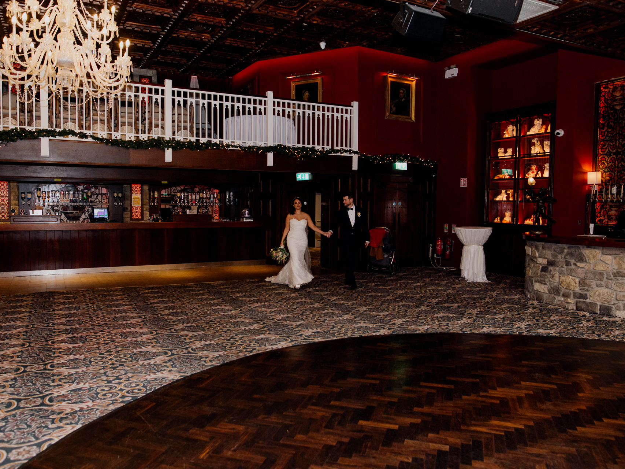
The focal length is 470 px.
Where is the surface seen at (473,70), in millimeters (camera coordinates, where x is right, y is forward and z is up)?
(3844, 11125, 3912)

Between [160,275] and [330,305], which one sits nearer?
[330,305]

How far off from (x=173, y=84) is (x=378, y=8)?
7426mm

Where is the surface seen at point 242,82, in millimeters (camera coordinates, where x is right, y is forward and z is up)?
(-1964, 13036, 4268)

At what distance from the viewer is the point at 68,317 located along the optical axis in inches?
242

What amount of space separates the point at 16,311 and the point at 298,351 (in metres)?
4.29

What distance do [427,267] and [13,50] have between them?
30.4ft

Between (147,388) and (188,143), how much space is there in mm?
5737

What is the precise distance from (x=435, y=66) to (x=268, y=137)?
5.21 m

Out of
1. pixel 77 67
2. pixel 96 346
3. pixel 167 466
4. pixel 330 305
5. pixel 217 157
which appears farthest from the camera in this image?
pixel 217 157

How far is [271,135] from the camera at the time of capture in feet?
31.0

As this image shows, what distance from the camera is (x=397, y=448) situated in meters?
2.86

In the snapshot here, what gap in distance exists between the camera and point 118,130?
8.53 metres

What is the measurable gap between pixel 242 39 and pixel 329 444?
998cm

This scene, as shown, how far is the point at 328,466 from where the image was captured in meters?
2.66

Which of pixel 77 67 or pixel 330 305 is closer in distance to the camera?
pixel 77 67

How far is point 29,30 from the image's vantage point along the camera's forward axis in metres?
5.61

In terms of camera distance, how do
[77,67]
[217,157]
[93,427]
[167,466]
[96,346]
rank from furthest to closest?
[217,157], [77,67], [96,346], [93,427], [167,466]

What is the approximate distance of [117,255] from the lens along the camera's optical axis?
10690 millimetres

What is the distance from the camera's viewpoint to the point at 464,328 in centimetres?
580

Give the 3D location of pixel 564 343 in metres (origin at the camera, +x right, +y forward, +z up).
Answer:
(2.79, 5.19, -1.21)

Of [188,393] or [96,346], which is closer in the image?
[188,393]

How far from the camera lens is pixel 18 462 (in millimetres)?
2659
